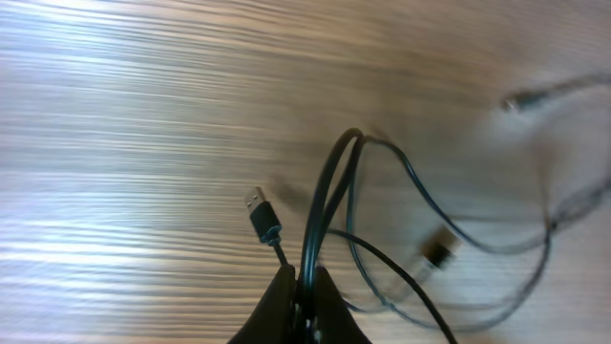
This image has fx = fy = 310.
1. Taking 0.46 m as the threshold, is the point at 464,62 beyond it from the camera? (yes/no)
no
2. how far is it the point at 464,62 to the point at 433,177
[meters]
About 0.079 m apart.
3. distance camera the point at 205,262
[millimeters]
It's roughly 218 mm from the lens.
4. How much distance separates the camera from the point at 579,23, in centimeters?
It's about 20.3 cm away.
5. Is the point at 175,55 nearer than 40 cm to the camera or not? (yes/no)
yes
